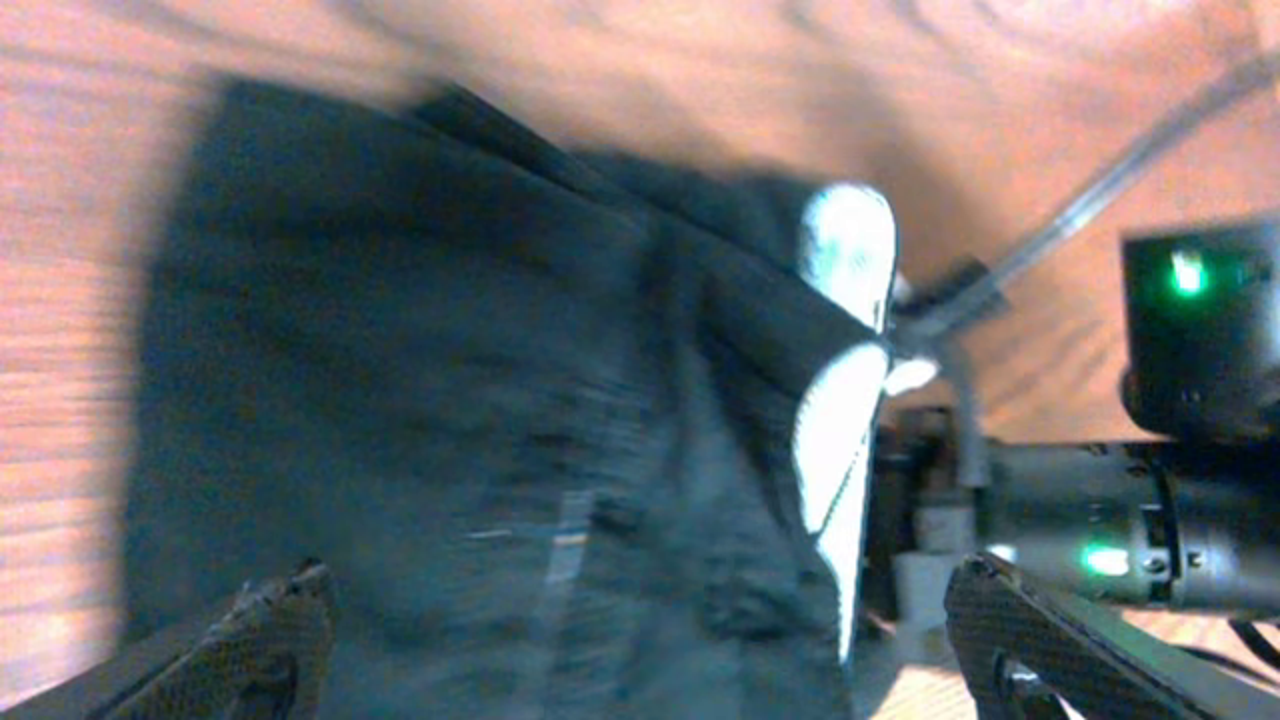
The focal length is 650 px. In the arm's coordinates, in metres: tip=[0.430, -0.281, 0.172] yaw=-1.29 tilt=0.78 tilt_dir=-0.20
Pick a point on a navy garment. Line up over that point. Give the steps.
Navy garment: at (491, 339)
Going straight down, the gripper lands at: (450, 533)
Gap right in the picture ≈ 0.010 m
Gap up in the picture ≈ 0.080 m
Picture right, in the arm's axes = (cos(yaw), sin(yaw)) = (cos(-1.29), sin(-1.29)) = (0.277, -0.961)
Picture up, in the arm's axes = (-sin(yaw), cos(yaw)) = (0.961, 0.277)
Move = gap right × picture right + gap up × picture up = 0.010 × (0.277, -0.961) + 0.080 × (0.961, 0.277) = (0.080, 0.013) m
New position = tip + move = (0.430, -0.281) + (0.080, 0.013) = (0.510, -0.268) m
Distance to move = √(0.080² + 0.013²) = 0.081 m
Lined up already (within 0.02 m)? 0.081 ≥ 0.02, so no
